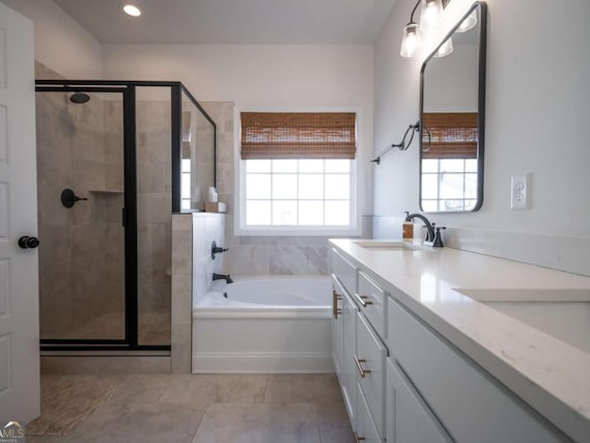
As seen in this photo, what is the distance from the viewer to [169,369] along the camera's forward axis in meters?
1.90

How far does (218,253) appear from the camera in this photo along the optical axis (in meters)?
2.64

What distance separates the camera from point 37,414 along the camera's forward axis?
144 centimetres

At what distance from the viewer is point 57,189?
2.15 m

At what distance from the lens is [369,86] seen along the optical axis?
2.78m

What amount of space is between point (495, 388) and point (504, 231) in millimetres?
901

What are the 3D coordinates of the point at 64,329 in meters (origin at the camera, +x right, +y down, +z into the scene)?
(-1.70, 0.80, 2.06)

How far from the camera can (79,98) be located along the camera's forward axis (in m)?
2.15

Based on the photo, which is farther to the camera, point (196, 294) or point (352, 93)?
point (352, 93)

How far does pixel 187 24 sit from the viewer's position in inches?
97.2

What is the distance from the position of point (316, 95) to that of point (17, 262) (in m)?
2.56

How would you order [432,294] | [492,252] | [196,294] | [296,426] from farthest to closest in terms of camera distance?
[196,294] > [296,426] > [492,252] > [432,294]

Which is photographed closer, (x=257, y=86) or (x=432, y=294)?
(x=432, y=294)

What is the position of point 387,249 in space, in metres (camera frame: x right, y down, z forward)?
(0.52, 0.16, 1.60)

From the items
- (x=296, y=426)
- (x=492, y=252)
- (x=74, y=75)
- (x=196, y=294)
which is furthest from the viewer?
(x=74, y=75)

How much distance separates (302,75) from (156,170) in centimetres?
165

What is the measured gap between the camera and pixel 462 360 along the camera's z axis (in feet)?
1.46

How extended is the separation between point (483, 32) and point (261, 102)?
196cm

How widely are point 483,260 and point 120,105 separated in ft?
7.89

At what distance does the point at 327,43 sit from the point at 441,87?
161cm

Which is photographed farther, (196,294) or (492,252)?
(196,294)

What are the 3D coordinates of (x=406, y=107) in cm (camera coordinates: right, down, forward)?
(79, -81, 201)

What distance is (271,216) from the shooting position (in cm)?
291
